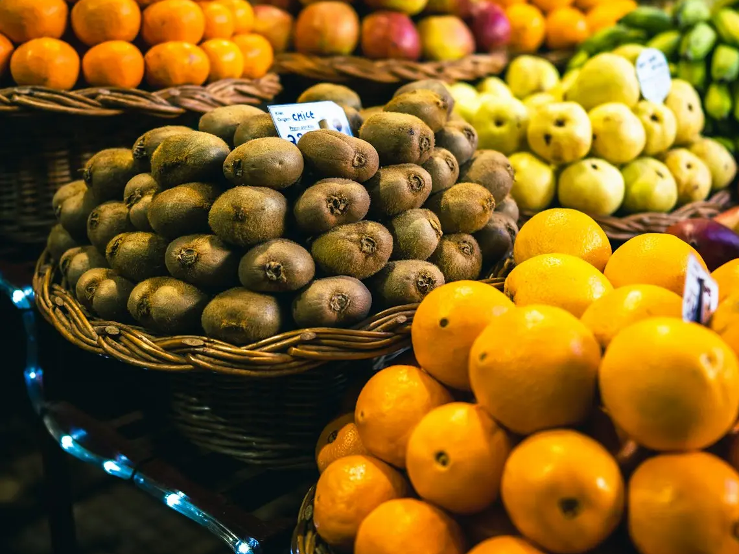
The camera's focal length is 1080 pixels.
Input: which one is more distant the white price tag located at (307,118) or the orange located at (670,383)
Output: Looks like the white price tag.
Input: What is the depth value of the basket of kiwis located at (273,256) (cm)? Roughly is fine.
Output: Its depth is about 88 centimetres.
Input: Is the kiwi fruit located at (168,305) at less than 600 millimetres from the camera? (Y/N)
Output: N.
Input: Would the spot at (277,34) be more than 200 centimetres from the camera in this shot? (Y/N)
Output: N.
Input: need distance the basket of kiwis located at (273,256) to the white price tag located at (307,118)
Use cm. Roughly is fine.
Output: approx 16 centimetres
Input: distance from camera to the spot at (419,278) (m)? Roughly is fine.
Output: Roughly 0.93 metres from the viewpoint.
